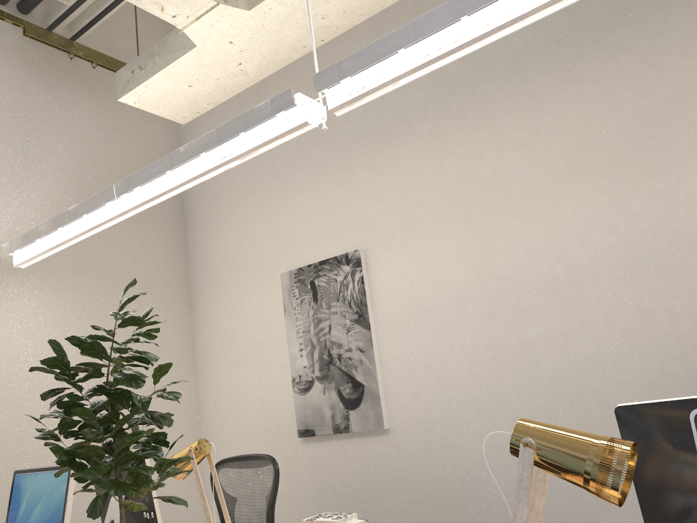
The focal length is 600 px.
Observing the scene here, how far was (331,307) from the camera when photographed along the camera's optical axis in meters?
4.14

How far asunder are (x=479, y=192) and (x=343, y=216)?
3.36ft

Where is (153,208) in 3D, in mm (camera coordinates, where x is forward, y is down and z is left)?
(5031, -517, 1625)

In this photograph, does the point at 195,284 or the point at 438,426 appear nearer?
the point at 438,426

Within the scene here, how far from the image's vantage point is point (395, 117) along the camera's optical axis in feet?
13.3

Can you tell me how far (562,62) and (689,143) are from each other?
2.75 feet

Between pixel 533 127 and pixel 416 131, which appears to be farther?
pixel 416 131

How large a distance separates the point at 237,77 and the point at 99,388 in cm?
198

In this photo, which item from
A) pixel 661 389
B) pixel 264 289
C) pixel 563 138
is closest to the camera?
pixel 661 389

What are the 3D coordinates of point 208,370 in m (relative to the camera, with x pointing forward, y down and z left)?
(4.89, 0.81, 1.13)

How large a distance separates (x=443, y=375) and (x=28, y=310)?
9.00 ft

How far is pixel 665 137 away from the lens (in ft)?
10.0

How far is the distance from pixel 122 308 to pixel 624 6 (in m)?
2.98

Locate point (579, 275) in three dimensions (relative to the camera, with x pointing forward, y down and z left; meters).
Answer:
(3.23, 0.02, -1.24)

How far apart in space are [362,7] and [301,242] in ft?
6.42

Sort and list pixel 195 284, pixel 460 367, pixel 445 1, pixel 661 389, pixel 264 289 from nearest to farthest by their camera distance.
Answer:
pixel 661 389 < pixel 460 367 < pixel 445 1 < pixel 264 289 < pixel 195 284

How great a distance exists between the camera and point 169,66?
121 inches

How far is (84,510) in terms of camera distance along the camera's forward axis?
157 inches

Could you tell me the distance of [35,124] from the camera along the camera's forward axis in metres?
4.36

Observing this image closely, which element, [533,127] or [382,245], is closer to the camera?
[533,127]

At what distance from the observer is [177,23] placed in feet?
9.04

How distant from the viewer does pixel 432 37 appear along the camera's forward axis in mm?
2038

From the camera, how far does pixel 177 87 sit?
3261 millimetres
